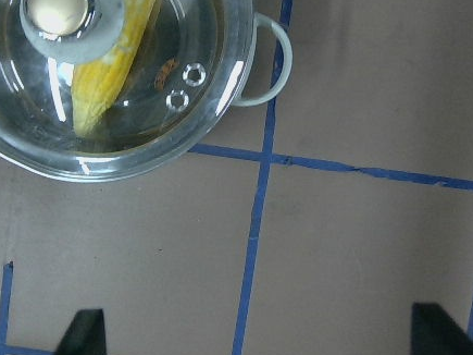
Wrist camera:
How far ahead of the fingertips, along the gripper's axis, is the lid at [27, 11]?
About 16.2 cm

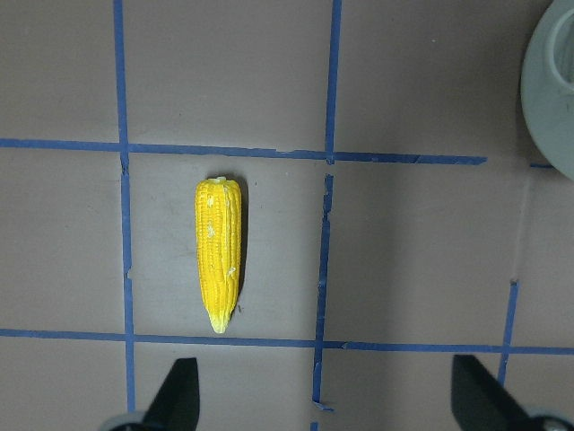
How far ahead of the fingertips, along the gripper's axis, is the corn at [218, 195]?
About 29.0 cm

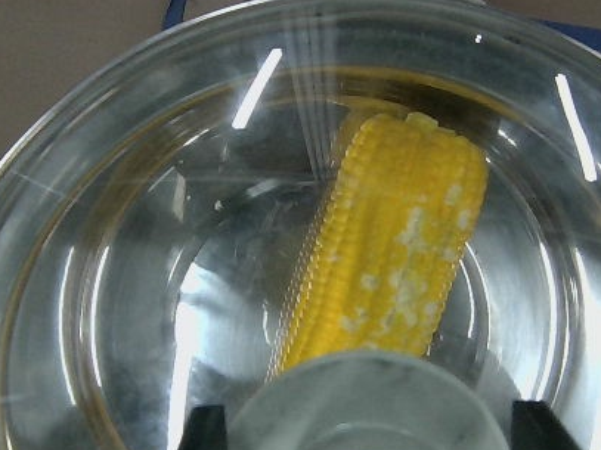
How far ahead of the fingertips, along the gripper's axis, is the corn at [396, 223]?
About 7.2 cm

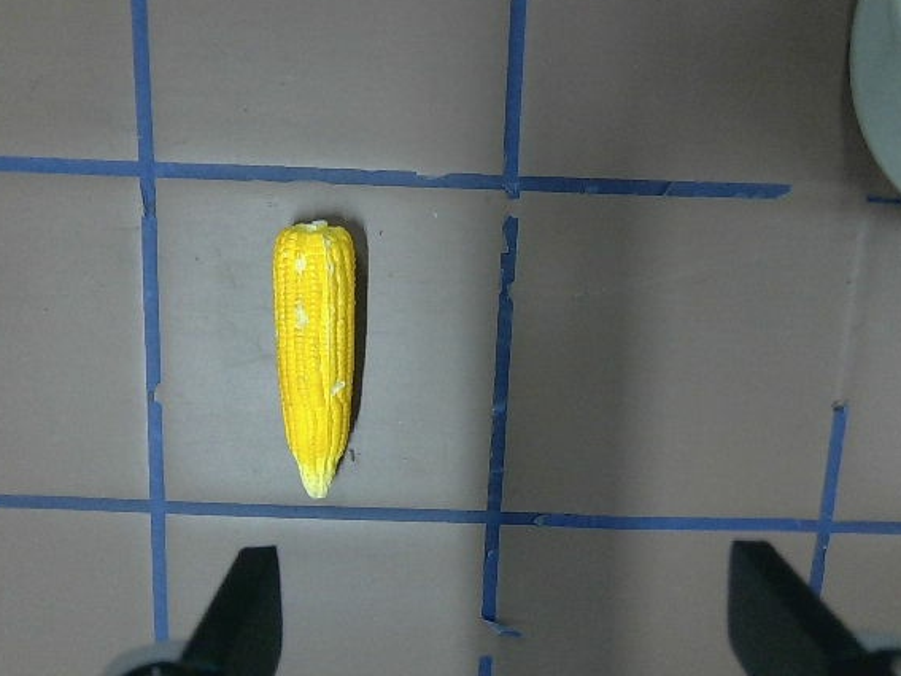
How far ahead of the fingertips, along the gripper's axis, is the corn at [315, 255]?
About 29.0 cm

